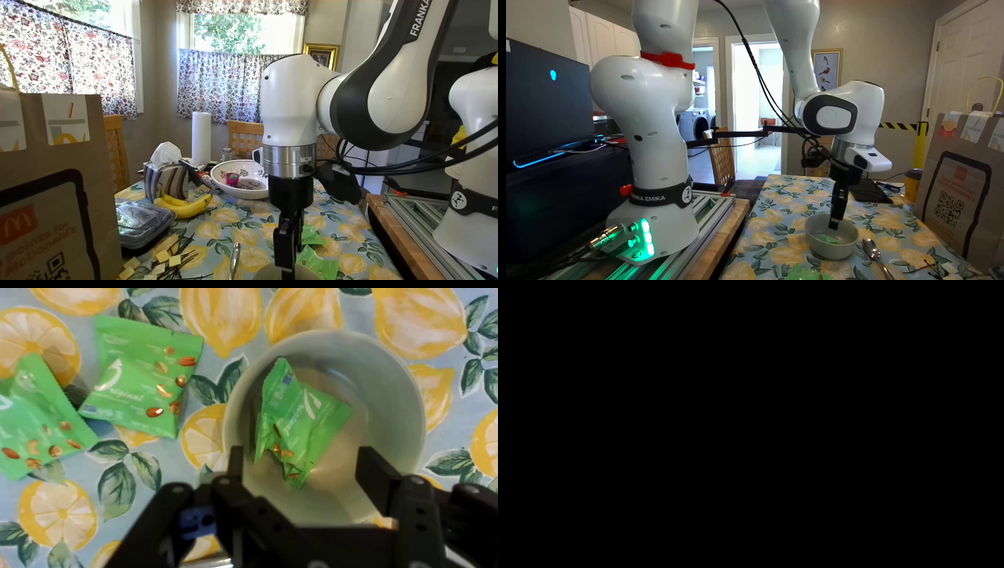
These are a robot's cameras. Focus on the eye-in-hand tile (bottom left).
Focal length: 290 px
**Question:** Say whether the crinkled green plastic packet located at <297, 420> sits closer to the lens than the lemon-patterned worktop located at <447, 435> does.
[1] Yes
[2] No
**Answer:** [1] Yes

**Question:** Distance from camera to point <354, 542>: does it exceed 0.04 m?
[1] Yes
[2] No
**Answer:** [1] Yes

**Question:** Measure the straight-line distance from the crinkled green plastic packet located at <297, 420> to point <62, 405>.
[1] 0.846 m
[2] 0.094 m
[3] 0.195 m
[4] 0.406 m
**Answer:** [3] 0.195 m

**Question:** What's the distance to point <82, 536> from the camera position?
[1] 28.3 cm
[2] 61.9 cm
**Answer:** [1] 28.3 cm

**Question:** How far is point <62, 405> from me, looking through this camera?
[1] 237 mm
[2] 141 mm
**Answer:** [1] 237 mm

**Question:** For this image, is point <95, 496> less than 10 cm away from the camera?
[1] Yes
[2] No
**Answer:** [2] No

